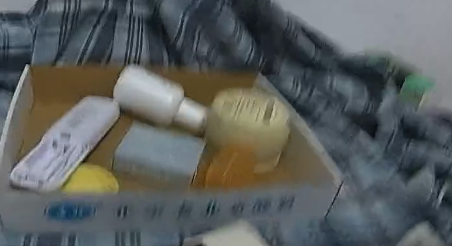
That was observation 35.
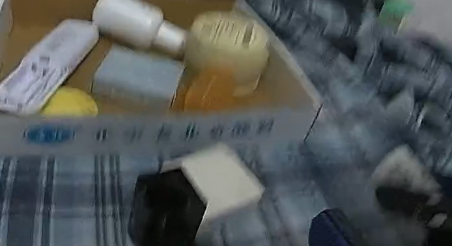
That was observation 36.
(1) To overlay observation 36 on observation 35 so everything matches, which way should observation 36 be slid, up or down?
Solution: Down.
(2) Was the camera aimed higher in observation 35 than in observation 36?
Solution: Yes.
